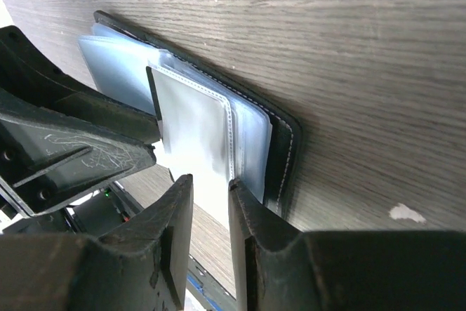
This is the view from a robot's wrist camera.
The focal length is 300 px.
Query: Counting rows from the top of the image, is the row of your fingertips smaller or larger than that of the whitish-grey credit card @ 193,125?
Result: larger
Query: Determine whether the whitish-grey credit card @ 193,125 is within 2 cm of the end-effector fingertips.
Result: no
